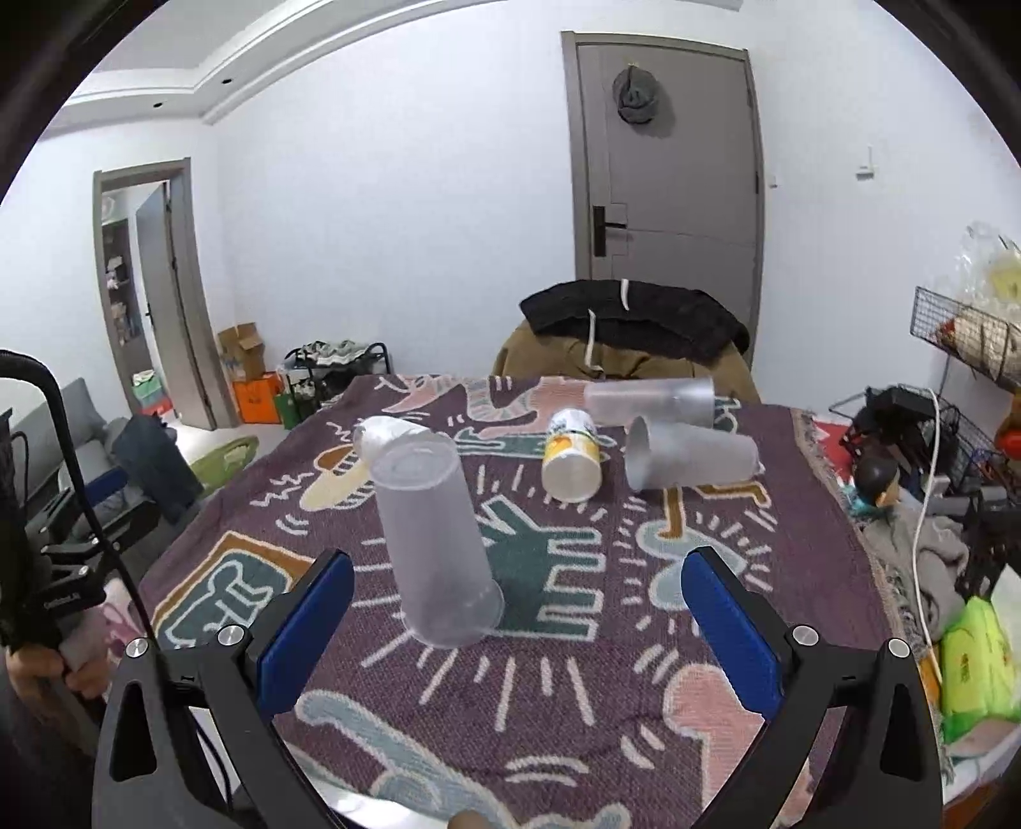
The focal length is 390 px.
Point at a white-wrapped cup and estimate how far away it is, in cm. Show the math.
Position in the image: (572, 473)
Edge pixels: (544, 455), (599, 455)
Span in pixels = 599 - 544 = 55 px
Actual span ≈ 5.7 cm
Distance = focal length · actual span / span in pixels = 390 · 5.7 / 55 = 40.4 cm
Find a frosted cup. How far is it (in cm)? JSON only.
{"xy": [452, 600], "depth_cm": 25.8}
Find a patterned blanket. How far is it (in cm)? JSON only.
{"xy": [597, 712], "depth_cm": 21.8}
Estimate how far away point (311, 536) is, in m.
0.384
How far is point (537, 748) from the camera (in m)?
0.198
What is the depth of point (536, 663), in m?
0.259
